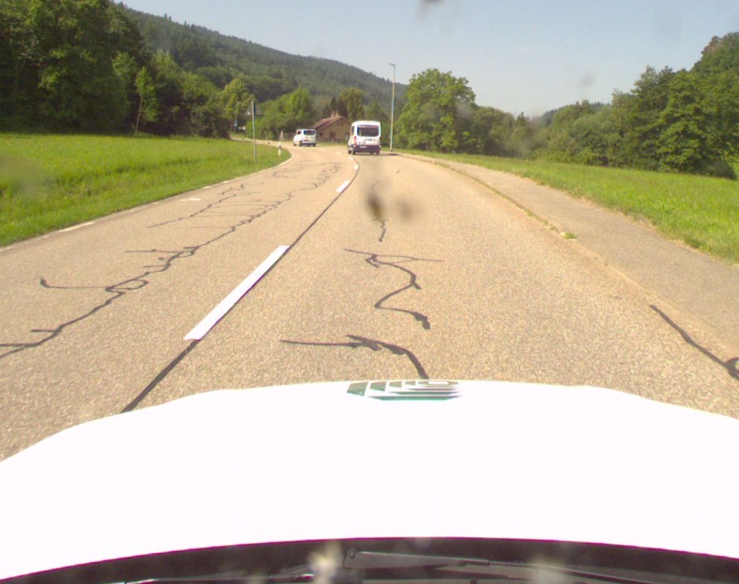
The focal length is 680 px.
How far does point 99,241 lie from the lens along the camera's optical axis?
9.81 metres

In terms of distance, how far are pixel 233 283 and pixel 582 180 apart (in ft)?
38.3

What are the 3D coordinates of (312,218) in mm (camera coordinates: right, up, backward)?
(-973, 1254, -11754)

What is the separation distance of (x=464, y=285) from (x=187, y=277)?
282 cm

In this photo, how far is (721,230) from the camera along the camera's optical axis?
9.02 metres

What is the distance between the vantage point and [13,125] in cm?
5869

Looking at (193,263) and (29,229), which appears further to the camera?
(29,229)

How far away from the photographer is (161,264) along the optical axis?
26.5ft

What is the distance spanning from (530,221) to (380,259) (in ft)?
12.9

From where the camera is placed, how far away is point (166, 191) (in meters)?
16.1

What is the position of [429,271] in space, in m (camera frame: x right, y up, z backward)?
(0.64, 0.24, -7.41)

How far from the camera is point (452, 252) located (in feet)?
27.8

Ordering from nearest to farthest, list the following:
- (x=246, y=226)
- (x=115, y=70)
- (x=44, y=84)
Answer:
(x=246, y=226), (x=44, y=84), (x=115, y=70)

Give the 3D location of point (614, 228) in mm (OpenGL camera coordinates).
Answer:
(3593, 911, -9956)

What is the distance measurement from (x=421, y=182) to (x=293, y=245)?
37.9 feet

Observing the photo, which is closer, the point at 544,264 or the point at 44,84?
the point at 544,264

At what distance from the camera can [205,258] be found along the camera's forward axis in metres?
8.33

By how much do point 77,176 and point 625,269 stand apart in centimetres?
1287

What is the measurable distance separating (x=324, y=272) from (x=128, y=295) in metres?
1.95

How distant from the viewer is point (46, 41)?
195ft

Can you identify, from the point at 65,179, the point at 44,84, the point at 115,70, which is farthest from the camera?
the point at 115,70

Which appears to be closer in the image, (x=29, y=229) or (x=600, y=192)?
(x=29, y=229)

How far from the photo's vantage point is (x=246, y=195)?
16.0 m
